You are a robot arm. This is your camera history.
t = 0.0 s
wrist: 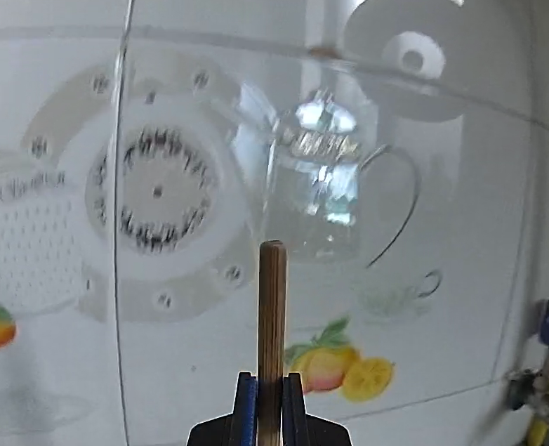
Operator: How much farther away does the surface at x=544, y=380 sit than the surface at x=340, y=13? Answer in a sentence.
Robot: The surface at x=544, y=380 is 9.8 cm farther back.
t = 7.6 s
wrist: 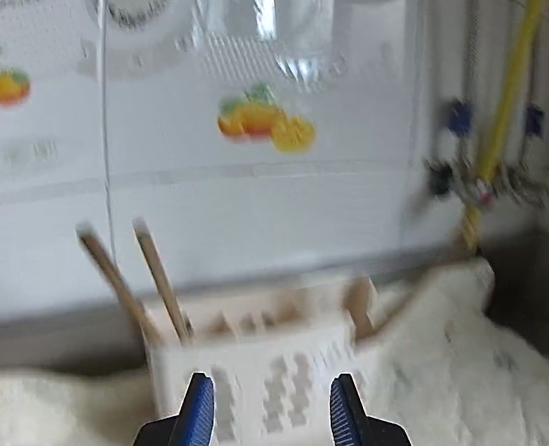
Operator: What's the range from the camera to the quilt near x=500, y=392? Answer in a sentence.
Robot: The quilt near x=500, y=392 sits about 41.9 cm away.
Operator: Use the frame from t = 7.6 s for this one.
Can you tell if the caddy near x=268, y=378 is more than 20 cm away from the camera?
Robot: Yep.
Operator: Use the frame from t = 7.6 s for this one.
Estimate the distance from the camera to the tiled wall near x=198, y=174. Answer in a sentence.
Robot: The depth is 38.3 cm.
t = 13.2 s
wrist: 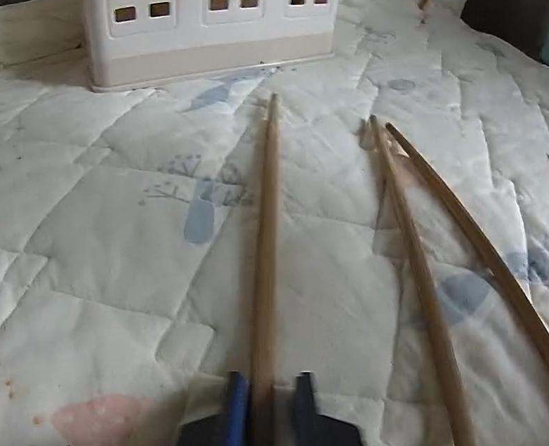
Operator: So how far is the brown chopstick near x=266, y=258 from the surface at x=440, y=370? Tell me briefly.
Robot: approx 7.4 cm
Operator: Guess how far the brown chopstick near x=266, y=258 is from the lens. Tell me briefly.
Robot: Estimated at 15.9 cm.
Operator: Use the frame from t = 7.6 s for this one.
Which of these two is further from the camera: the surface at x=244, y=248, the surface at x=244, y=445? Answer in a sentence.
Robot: The more distant is the surface at x=244, y=248.
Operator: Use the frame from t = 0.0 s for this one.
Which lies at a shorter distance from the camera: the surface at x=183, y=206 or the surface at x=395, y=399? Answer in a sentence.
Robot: I'd say the surface at x=183, y=206.
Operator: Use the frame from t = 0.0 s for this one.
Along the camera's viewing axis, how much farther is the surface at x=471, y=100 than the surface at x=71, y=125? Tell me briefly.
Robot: Looks like 9.4 cm.
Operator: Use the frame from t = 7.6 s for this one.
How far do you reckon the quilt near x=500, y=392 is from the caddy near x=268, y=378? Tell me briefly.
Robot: About 30.1 cm apart.
